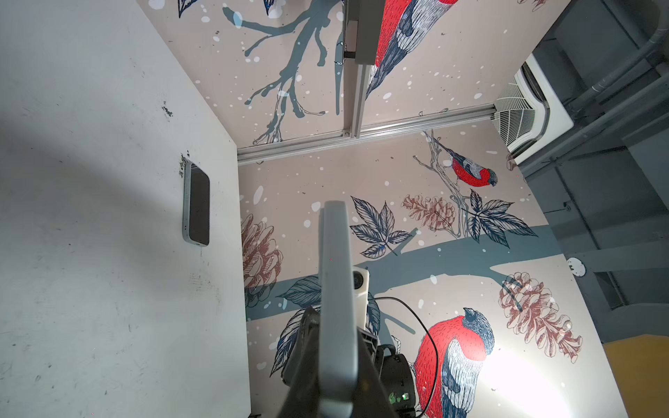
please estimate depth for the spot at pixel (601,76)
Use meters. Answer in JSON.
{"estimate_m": 1.705}
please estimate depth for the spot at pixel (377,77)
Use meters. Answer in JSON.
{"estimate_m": 0.674}
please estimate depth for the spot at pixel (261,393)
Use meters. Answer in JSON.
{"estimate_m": 0.635}
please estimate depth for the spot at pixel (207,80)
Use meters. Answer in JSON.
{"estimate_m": 0.573}
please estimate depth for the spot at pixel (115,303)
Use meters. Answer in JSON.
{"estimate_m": 0.266}
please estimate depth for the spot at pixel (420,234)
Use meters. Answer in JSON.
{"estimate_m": 0.739}
